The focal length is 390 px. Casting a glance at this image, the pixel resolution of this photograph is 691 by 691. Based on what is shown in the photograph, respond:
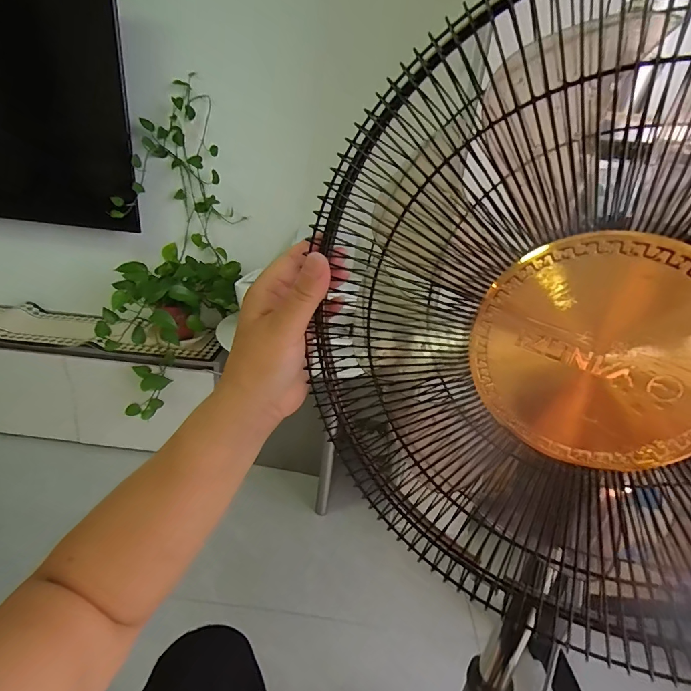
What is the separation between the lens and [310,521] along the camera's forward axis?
1.19 meters

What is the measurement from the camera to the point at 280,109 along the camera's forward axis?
1.39 m

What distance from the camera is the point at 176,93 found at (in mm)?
1125

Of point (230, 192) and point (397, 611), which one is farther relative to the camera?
point (230, 192)

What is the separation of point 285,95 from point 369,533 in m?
1.50

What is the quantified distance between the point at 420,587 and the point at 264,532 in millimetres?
466

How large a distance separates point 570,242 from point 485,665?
0.47 meters

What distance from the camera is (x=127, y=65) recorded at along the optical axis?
1.04 meters

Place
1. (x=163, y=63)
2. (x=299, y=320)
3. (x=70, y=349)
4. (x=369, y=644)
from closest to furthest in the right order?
(x=299, y=320) < (x=369, y=644) < (x=163, y=63) < (x=70, y=349)

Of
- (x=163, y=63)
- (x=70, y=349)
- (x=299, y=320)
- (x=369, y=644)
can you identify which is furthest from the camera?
(x=70, y=349)

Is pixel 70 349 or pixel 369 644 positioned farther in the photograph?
pixel 70 349

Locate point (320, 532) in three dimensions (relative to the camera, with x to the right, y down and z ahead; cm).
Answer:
(-7.9, 56.8, 117.6)

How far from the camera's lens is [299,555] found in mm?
1146

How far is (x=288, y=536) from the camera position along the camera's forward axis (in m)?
1.17

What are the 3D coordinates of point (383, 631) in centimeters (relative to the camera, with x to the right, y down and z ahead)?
(9.4, 71.9, 98.3)

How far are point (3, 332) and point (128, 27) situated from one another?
100.5 centimetres

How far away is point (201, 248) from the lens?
1333mm

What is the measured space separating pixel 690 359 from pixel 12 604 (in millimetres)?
383

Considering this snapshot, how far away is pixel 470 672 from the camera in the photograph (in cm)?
44.0

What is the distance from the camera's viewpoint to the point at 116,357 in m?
1.29

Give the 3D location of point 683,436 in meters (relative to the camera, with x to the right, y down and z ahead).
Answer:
(0.132, 0.036, 0.156)

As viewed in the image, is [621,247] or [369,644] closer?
[621,247]

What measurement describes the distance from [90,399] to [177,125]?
1.05m
